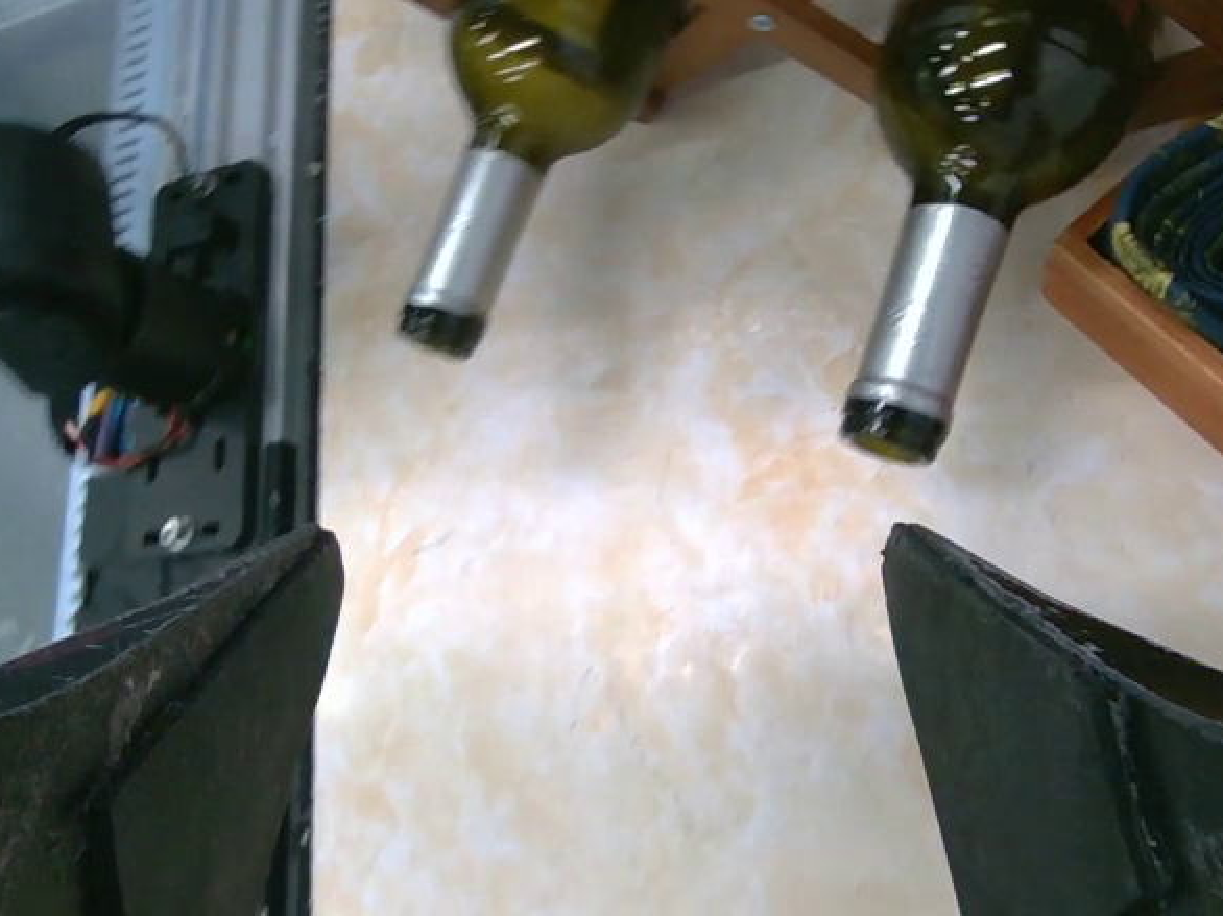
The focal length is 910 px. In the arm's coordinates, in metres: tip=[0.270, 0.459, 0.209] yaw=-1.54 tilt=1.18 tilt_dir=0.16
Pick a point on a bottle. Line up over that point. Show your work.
Bottle: pixel (1015, 69)
Spot straight below the gripper: (781, 623)
Offset right in the picture ≈ 0.084 m
Offset up in the picture ≈ 0.134 m
Picture right, in the arm's axes = (cos(yaw), sin(yaw)) = (cos(-1.54), sin(-1.54)) = (0.031, -1.000)
Picture up, in the arm's axes = (-sin(yaw), cos(yaw)) = (1.000, 0.031)
Move = offset right × picture right + offset up × picture up = 0.084 × (0.031, -1.000) + 0.134 × (1.000, 0.031) = (0.137, -0.080) m
New position = tip + move = (0.270, 0.459) + (0.137, -0.080) = (0.407, 0.379) m
Length of the move = √(0.137² + (-0.080)²) = 0.159 m
Lined up before the move (within 0.02 m)? 0.159 ≥ 0.02, so no
